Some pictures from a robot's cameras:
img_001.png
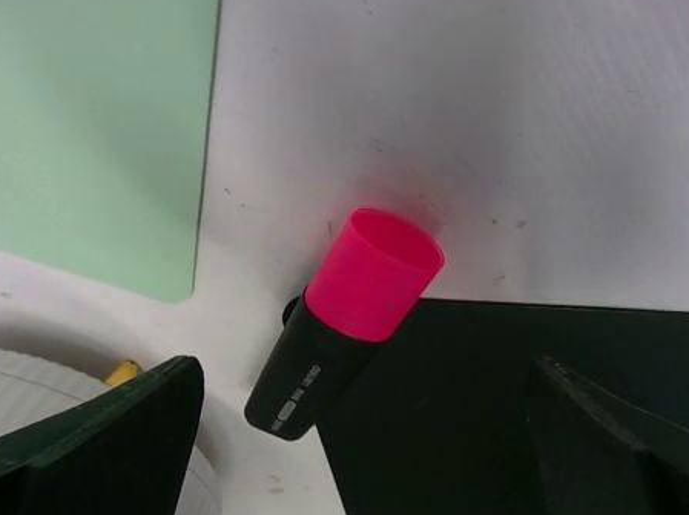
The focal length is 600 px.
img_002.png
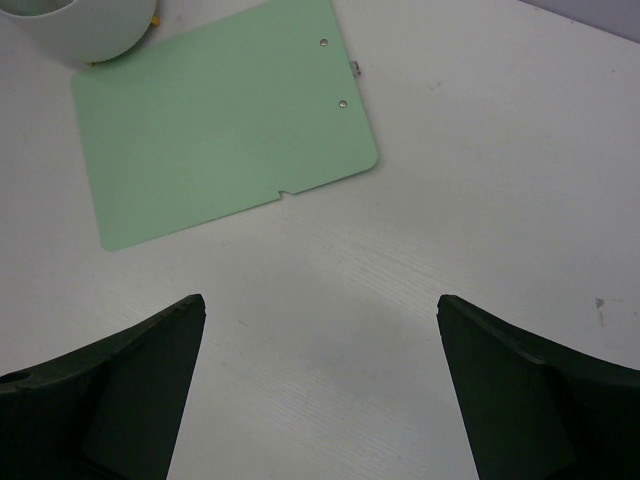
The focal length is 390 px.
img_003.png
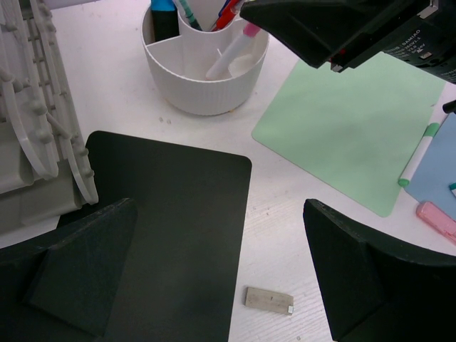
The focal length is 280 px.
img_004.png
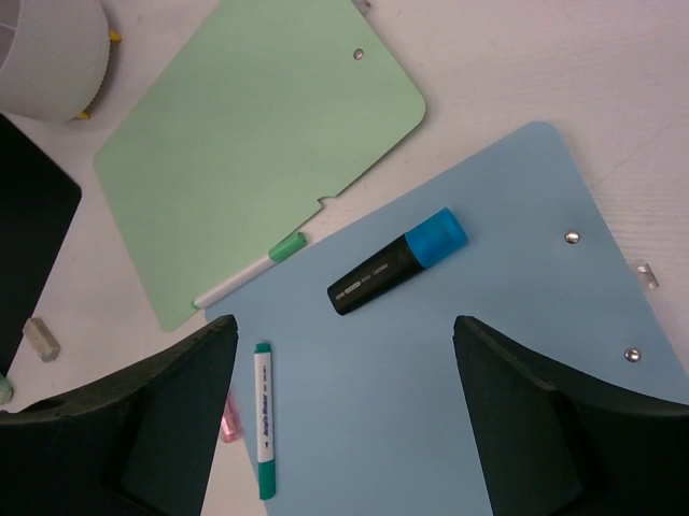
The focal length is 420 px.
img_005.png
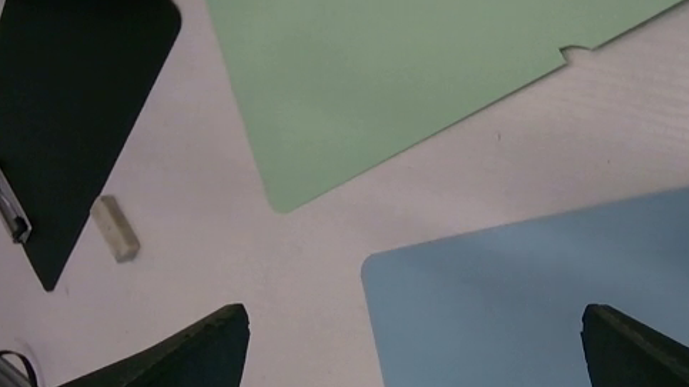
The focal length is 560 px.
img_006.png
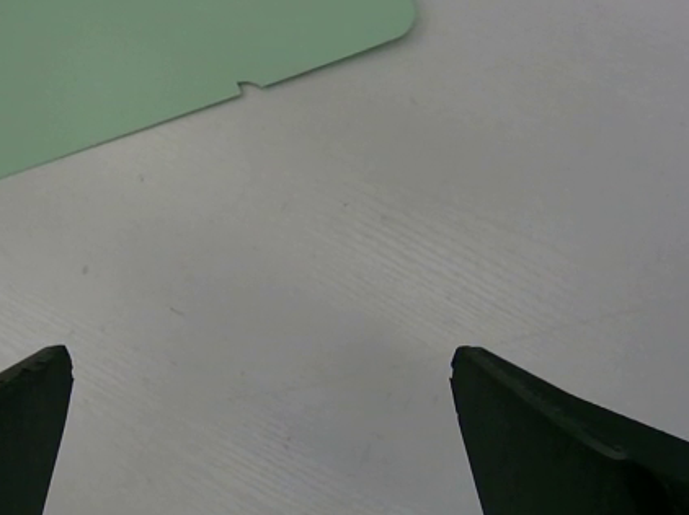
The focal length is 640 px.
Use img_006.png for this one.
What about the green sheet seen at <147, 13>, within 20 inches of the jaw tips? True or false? True.
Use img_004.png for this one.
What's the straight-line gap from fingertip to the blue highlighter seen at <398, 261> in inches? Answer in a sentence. From the fingertips, the distance to the blue highlighter seen at <398, 261> comes to 5.3 inches.
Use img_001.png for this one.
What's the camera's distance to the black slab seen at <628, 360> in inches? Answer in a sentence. Looking through the camera, the black slab seen at <628, 360> is about 7.0 inches away.
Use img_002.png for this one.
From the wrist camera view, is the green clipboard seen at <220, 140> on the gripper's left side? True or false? True.
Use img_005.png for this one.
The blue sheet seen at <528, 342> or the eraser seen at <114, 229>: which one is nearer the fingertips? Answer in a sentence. Comparing distances from the fingertips to the blue sheet seen at <528, 342> and to the eraser seen at <114, 229>, the shorter one belongs to the blue sheet.
